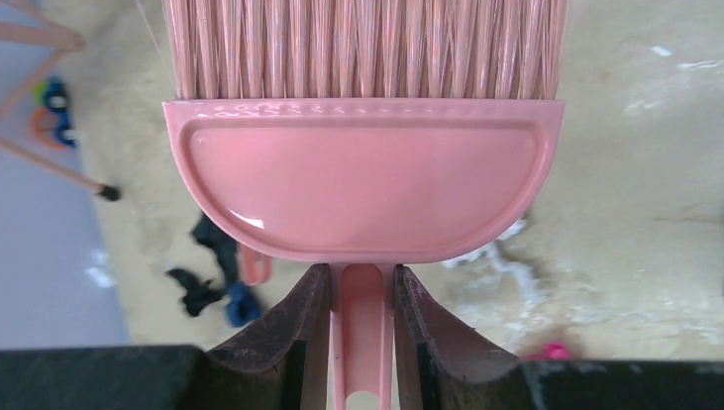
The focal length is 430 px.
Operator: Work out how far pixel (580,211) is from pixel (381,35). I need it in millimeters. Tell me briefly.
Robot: Roughly 190 mm.
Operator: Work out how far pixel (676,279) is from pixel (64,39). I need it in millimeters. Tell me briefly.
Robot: Roughly 620 mm.
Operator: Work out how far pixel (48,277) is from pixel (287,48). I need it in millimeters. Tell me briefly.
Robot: Roughly 676 mm.
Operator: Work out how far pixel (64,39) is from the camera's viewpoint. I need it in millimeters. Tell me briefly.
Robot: 496 mm, roughly.
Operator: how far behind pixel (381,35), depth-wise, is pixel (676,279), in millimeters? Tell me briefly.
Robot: I'd say 110 mm.
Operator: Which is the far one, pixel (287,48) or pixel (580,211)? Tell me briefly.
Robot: Pixel (580,211) is further away.
